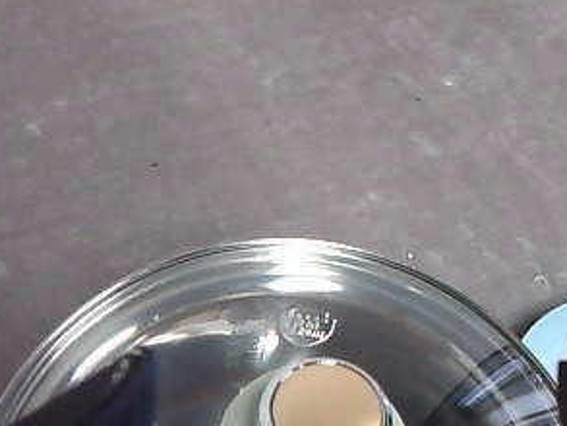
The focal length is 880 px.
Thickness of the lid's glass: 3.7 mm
Tell me how far into the scene the table @ (310, 59) sits, measured from the camera. Measure in centimetres. Answer: 73.0
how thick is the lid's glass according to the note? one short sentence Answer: The lid's glass is listed as 3.7 mm thick.
Pixel (353, 146) is how far from the camera, in centimetres? Answer: 66.7
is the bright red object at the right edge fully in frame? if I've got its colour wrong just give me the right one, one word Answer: Blue
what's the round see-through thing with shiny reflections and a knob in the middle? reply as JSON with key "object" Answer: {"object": "glass lid"}
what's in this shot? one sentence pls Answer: A clear glass lid with a round tan-topped knob sits on a grey-brown surface, with part of a light blue object at the right edge.
